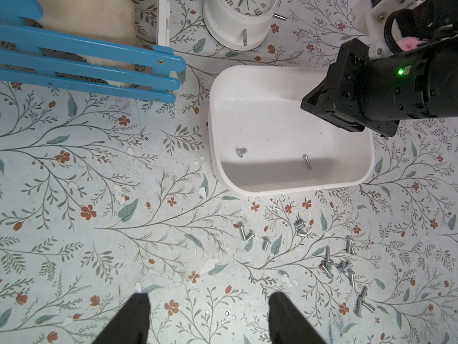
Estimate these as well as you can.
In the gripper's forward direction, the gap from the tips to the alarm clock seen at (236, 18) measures 314 mm.
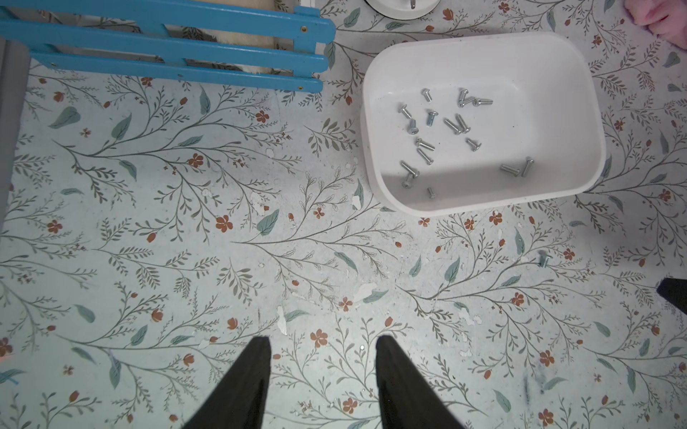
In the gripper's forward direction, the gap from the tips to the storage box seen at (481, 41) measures 226 mm.
